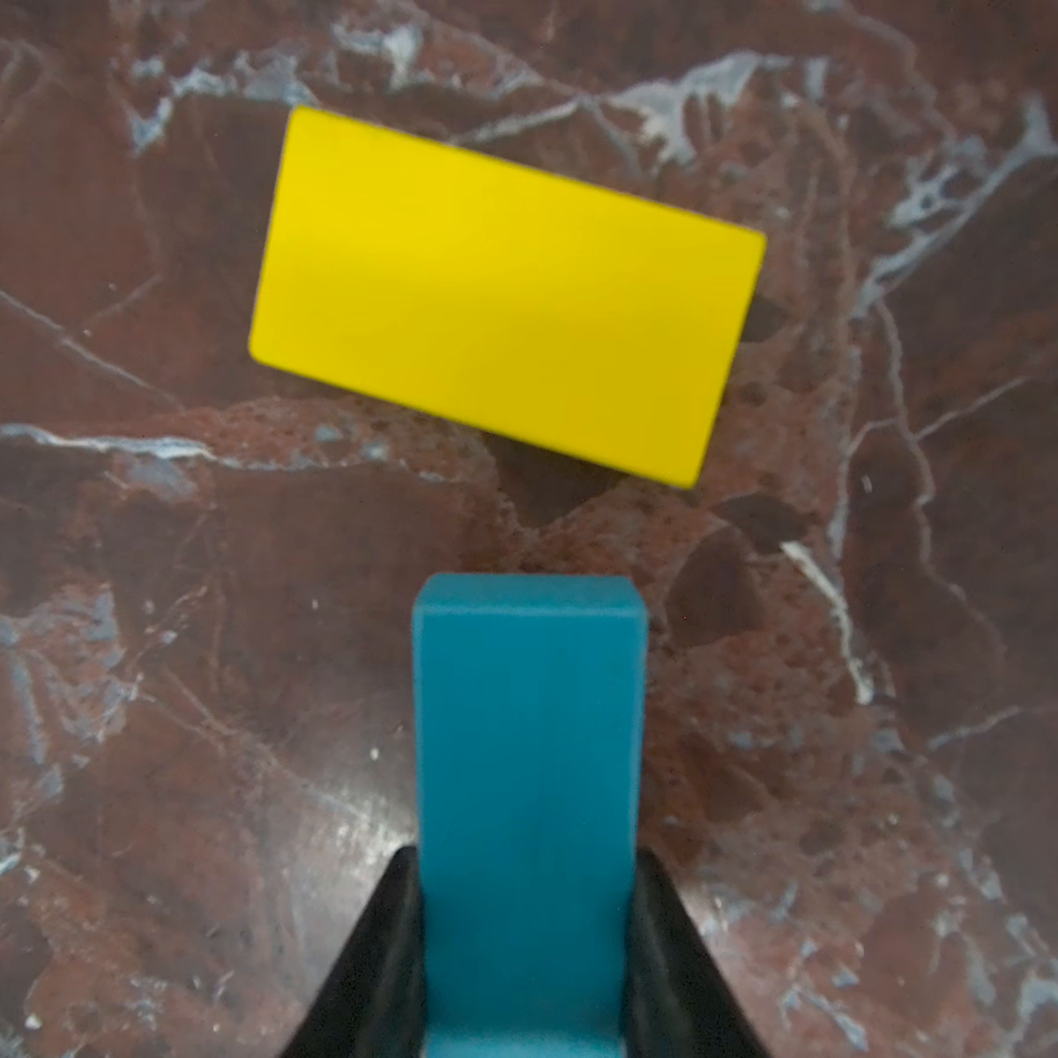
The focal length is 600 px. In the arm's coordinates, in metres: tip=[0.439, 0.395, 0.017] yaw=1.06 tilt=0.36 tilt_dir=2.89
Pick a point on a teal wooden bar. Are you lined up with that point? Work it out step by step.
Teal wooden bar: pixel (525, 733)
Where the gripper would land: (526, 867)
Gap right in the picture ≈ 0.001 m
Gap up in the picture ≈ 0.028 m
Picture right, in the arm's axes = (cos(yaw), sin(yaw)) = (cos(1.06), sin(1.06)) = (0.489, 0.872)
Picture up, in the arm's axes = (-sin(yaw), cos(yaw)) = (-0.872, 0.489)
Move = gap right · picture right + gap up · picture up = 0.001 · (0.489, 0.872) + 0.028 · (-0.872, 0.489) = (-0.024, 0.015) m
Goal = tip + move = (0.439, 0.395) + (-0.024, 0.015) = (0.415, 0.410) m
Distance to move = √((-0.024)² + 0.015²) = 0.028 m
Lined up (within 0.02 m)? 0.028 ≥ 0.02, so no
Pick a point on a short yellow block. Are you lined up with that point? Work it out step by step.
Short yellow block: pixel (504, 292)
Where the gripper would land: (526, 867)
Gap right in the picture ≈ -0.002 m
Gap up in the picture ≈ 0.079 m
Picture right, in the arm's axes = (cos(yaw), sin(yaw)) = (cos(1.06), sin(1.06)) = (0.489, 0.872)
Picture up, in the arm's axes = (-sin(yaw), cos(yaw)) = (-0.872, 0.489)
Move = gap right · picture right + gap up · picture up = -0.002 · (0.489, 0.872) + 0.079 · (-0.872, 0.489) = (-0.070, 0.037) m
Goal = tip + move = (0.439, 0.395) + (-0.070, 0.037) = (0.369, 0.432) m
Distance to move = √((-0.070)² + 0.037²) = 0.079 m
Lined up (within 0.02 m)? 0.079 ≥ 0.02, so no
